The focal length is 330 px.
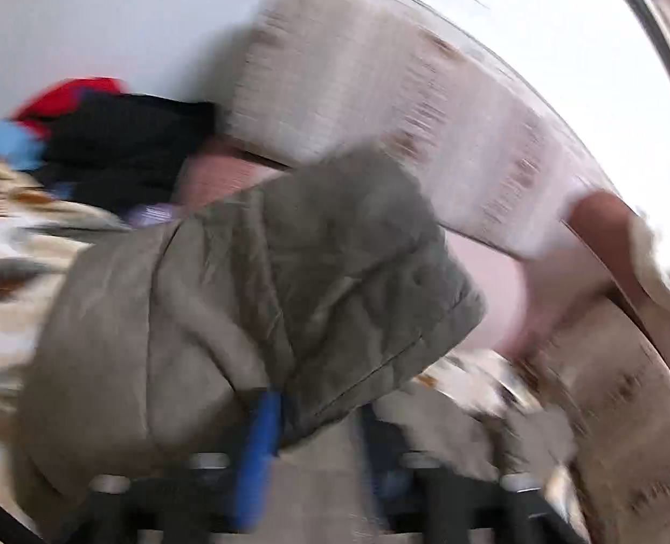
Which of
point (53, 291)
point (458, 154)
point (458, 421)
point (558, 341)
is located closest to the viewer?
point (53, 291)

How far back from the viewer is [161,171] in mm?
482

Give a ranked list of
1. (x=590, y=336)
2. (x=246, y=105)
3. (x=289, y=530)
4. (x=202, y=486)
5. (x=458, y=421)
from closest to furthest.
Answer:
(x=202, y=486)
(x=289, y=530)
(x=246, y=105)
(x=458, y=421)
(x=590, y=336)

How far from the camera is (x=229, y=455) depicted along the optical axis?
0.227 feet

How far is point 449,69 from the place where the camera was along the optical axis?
0.46 m

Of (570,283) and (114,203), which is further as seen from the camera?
(570,283)

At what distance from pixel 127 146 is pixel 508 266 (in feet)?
2.69

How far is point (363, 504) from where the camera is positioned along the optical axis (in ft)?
1.01

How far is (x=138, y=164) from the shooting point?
0.47 m

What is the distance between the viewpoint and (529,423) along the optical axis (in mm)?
548

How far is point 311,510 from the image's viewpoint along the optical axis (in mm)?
278

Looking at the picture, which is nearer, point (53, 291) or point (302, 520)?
point (302, 520)

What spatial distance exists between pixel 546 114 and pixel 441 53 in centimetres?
45.4

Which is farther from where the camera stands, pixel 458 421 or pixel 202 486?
pixel 458 421

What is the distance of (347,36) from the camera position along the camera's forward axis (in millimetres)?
387

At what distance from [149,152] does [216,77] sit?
0.713ft

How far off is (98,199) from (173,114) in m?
0.21

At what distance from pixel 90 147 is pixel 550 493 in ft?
3.56

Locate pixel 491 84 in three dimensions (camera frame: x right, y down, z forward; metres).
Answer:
(0.289, -0.353, 0.491)

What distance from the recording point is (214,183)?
0.48 metres

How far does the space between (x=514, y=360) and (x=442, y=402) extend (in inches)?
16.22

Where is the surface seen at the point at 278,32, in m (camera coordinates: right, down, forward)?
(-0.069, -0.331, 0.361)

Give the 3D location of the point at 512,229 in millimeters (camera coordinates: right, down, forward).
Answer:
(395, -104, 660)
